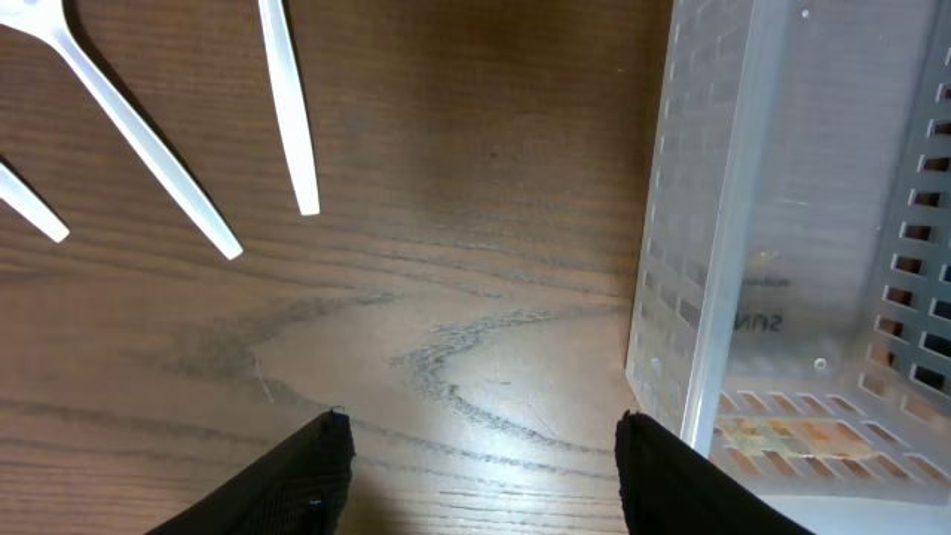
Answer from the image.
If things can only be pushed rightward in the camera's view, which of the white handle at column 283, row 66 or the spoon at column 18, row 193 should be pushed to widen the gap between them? the white handle
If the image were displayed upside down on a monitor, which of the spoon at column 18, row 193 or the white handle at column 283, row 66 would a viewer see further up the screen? the spoon
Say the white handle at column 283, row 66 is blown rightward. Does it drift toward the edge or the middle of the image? the middle
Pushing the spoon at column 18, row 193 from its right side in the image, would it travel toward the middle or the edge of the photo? the edge
